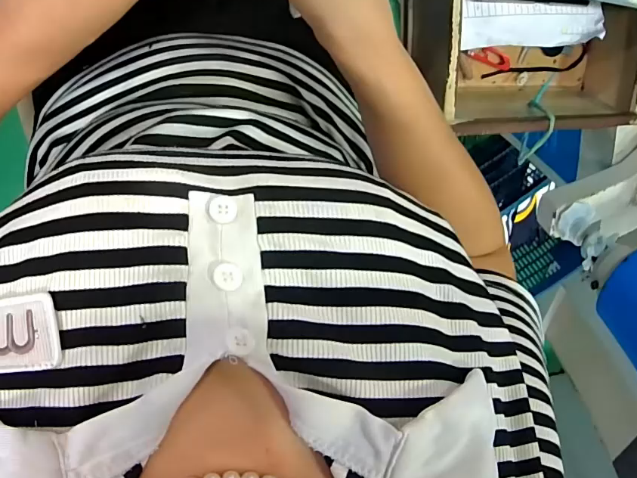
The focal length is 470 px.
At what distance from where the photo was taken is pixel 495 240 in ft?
1.089

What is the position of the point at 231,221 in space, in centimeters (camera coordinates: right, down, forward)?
(-3.6, -0.7, 18.9)

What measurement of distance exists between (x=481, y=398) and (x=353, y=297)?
0.072 m

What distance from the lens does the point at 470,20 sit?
42.4 centimetres

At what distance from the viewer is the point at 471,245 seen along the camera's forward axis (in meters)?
0.316

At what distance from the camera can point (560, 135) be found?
0.734m

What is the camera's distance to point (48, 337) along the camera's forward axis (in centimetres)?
15.1

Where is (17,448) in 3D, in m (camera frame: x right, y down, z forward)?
(-0.094, 0.077, 0.123)

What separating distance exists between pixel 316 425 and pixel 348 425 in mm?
12

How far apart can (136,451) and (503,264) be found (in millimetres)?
277

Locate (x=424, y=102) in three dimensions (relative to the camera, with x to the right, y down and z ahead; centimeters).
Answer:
(6.6, -7.7, 26.3)

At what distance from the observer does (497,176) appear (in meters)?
1.180

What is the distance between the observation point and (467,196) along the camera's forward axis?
30.4cm

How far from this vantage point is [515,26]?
1.411ft

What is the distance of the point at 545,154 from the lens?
2.530 feet
